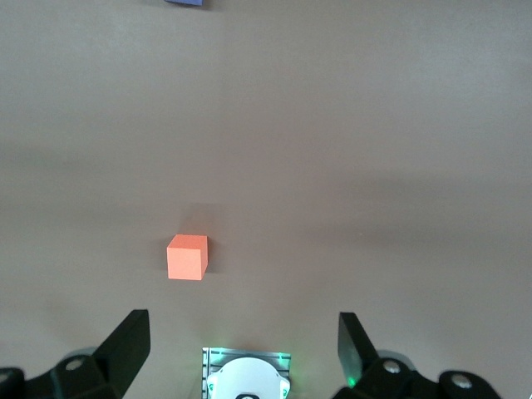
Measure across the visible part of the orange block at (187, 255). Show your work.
Real size ≈ 8.4 cm
Edges: (187, 234), (187, 279)
Size in pixels = 279 - 234 = 45 px
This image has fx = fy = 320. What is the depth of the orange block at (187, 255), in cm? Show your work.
Depth = focal length · real size / size in pixels = 320 · 8.4 / 45 = 59.7 cm
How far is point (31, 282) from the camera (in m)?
0.656
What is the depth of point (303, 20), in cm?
50.1
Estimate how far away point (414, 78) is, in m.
0.526
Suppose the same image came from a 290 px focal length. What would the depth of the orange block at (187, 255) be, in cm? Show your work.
Depth = focal length · real size / size in pixels = 290 · 8.4 / 45 = 54.1 cm
